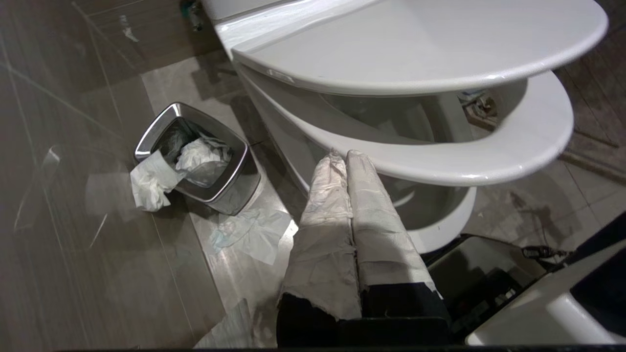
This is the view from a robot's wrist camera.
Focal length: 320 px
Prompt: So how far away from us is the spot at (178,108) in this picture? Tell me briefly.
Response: 71.8 cm from the camera.

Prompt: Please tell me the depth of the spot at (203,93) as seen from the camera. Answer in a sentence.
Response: It's about 105.3 cm away.

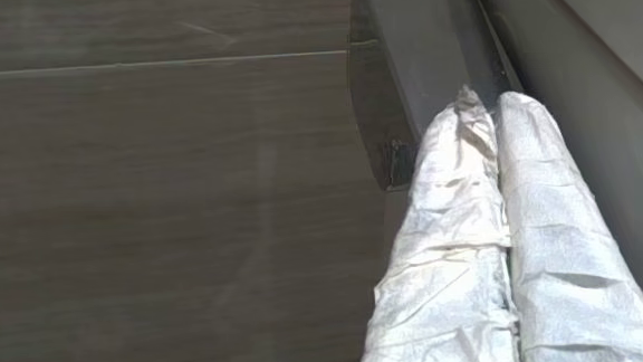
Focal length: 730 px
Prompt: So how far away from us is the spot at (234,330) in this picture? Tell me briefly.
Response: 49.0 cm from the camera.

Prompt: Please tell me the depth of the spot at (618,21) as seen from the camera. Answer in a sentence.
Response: It's about 10.5 cm away.

